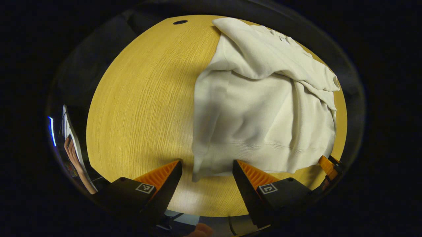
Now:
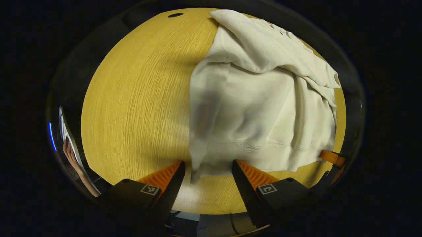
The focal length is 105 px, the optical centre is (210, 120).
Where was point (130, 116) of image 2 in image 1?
[138, 115]
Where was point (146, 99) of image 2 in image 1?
[153, 102]
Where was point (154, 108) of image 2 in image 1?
[160, 111]
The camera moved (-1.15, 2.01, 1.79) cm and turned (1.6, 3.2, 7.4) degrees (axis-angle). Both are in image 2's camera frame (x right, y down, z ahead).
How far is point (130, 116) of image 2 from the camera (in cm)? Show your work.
Same point in image 1: (138, 115)
Lens distortion: too large to triangulate
Depth by eye ~ 14.0 cm
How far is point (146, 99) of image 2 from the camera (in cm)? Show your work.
Same point in image 1: (153, 102)
Lens distortion: too large to triangulate
Depth by eye ~ 14.1 cm
